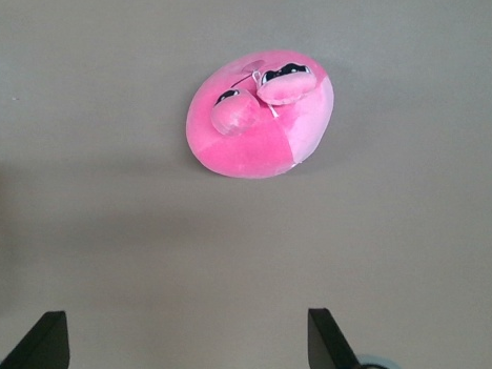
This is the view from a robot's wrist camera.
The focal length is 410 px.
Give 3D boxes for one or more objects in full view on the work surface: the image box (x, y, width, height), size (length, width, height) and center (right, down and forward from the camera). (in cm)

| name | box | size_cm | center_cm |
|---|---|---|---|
| pink plush toy | [186, 50, 147, 129] | [16.5, 14.1, 19.4] | [1.4, -8.1, 48.1] |

